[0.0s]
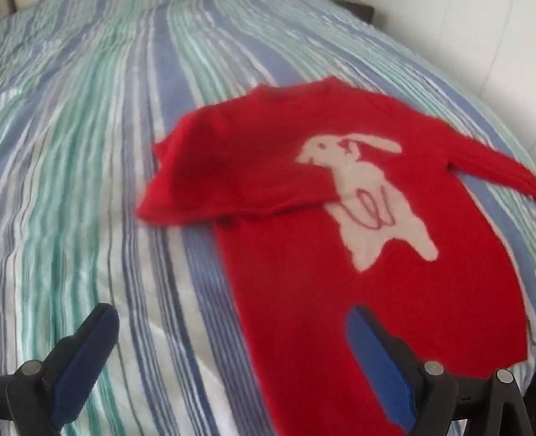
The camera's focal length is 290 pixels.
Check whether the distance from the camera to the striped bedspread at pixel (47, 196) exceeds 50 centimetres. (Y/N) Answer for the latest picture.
N
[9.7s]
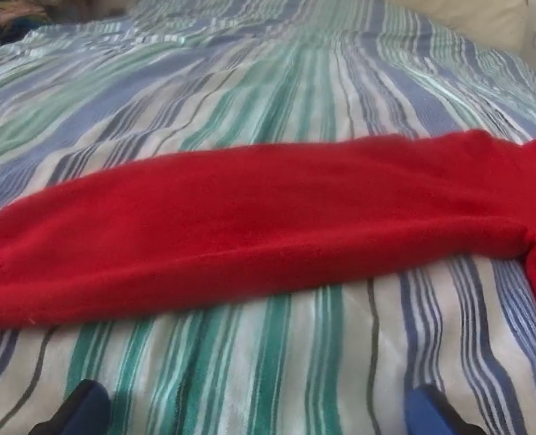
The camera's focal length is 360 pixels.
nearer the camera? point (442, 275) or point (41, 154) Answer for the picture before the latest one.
point (442, 275)
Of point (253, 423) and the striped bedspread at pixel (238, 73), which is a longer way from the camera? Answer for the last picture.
the striped bedspread at pixel (238, 73)
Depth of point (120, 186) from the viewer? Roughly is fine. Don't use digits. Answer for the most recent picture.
seventeen centimetres
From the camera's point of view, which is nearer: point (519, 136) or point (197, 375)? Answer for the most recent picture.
point (197, 375)
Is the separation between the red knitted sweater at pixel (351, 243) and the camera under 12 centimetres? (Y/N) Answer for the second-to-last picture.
N
